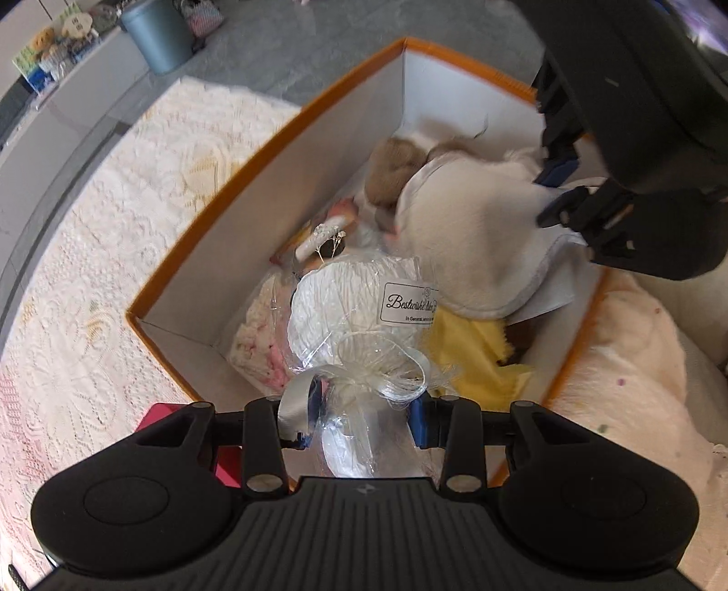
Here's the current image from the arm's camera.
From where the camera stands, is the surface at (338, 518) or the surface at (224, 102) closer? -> surface at (338, 518)
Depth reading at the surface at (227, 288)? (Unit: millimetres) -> 222
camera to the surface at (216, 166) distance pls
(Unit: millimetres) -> 284
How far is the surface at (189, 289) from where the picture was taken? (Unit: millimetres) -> 190
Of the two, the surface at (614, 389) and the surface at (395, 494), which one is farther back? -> surface at (614, 389)
